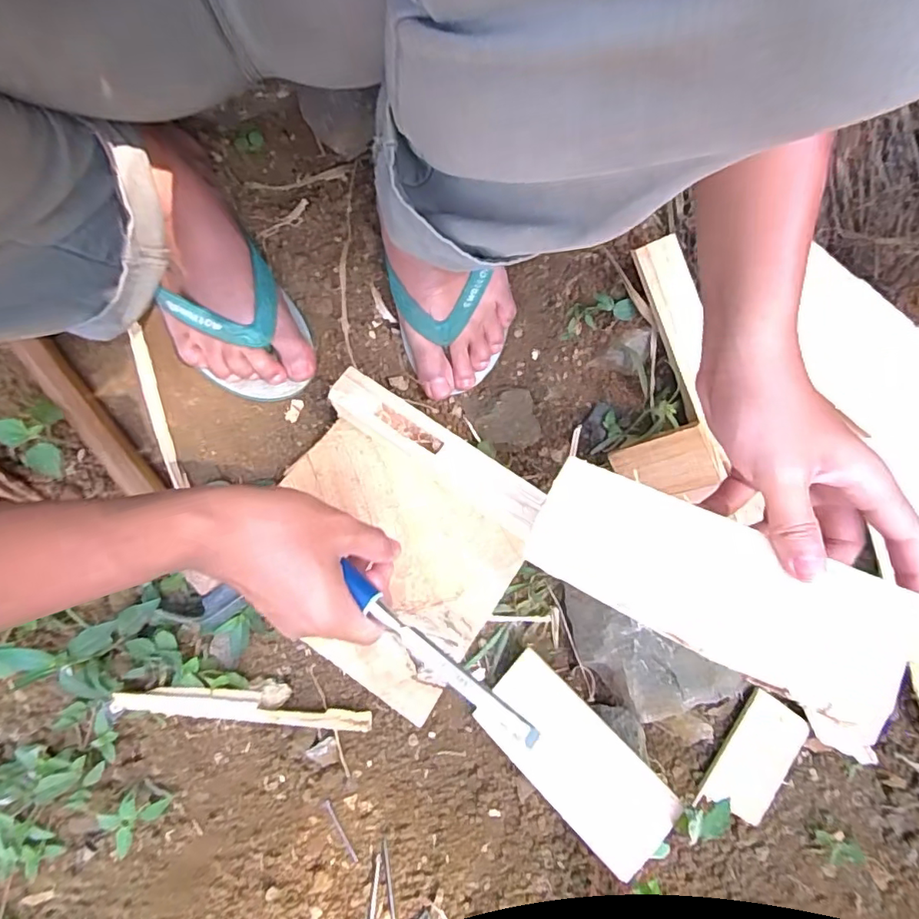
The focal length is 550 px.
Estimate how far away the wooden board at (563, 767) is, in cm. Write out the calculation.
Edge pixels: (497, 683), (661, 847)
True span ≈ 18.1 cm
Span in pixels = sqrt((661 - 497)^2 + (847 - 683)^2) = 232 px
Depth = focal length * true span / span in pixels = 550 * 18.1 / 232 = 42.9 cm
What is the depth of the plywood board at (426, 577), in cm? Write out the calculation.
Edge pixels: (281, 482), (480, 632)
True span ≈ 20.8 cm
Span in pixels = sqrt((480 - 281)^2 + (632 - 482)^2) = 249 px
Depth = focal length * true span / span in pixels = 550 * 20.8 / 249 = 45.9 cm
